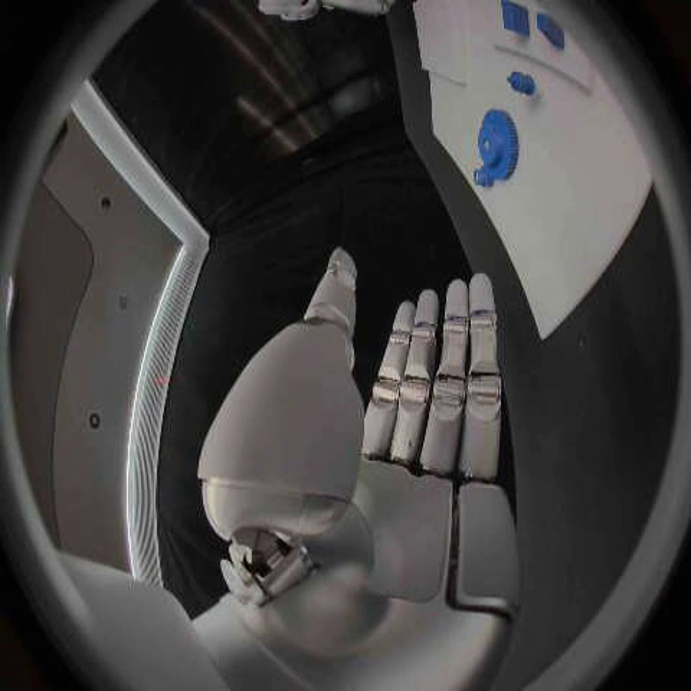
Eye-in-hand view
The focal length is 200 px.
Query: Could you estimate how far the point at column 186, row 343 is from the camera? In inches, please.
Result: The point at column 186, row 343 is at a depth of 46.4 in.
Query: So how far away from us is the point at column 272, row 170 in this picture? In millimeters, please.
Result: Looking through the camera, the point at column 272, row 170 is about 1170 mm away.
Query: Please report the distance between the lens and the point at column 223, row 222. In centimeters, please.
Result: The point at column 223, row 222 has a depth from the camera of 151.9 cm.
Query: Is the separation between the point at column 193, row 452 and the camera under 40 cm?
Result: nope
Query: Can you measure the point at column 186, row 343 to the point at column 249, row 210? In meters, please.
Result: The point at column 186, row 343 and the point at column 249, row 210 sit about 1.018 m from each other.
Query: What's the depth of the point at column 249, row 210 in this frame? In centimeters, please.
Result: The point at column 249, row 210 is at a depth of 141.2 cm.
